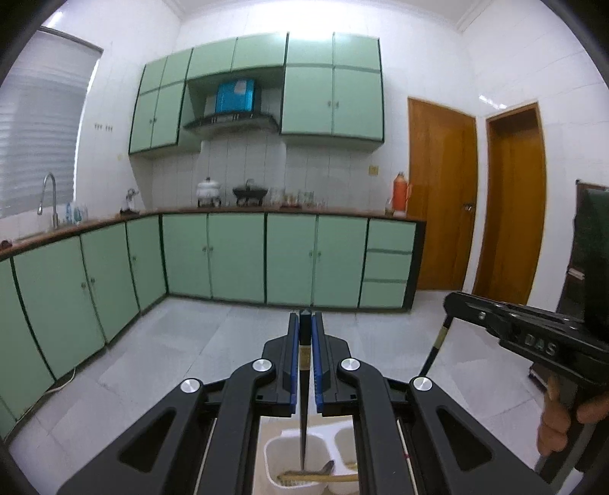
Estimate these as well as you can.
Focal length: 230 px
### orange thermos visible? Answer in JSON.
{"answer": true}

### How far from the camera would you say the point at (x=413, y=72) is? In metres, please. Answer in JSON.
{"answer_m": 1.61}

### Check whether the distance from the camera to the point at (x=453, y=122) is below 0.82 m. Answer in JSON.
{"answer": false}

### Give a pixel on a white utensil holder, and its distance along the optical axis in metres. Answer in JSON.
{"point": [275, 451], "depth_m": 0.19}

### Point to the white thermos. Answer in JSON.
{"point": null}

